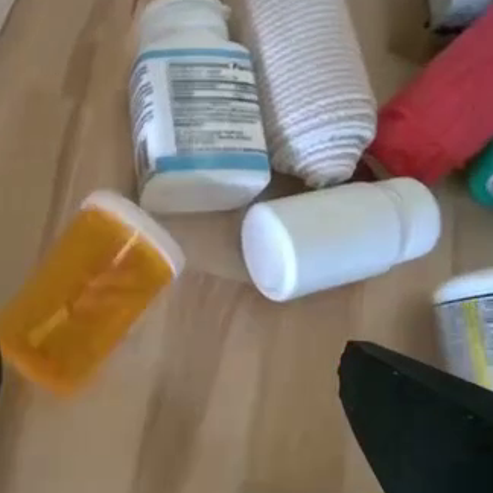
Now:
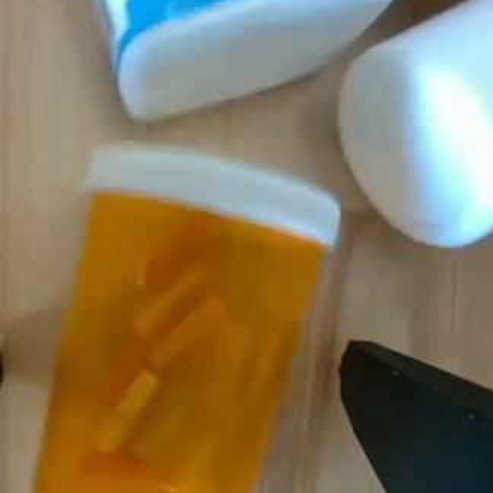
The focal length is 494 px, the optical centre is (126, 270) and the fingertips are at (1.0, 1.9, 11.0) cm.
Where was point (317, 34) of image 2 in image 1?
[233, 192]
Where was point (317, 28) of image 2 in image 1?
[232, 190]
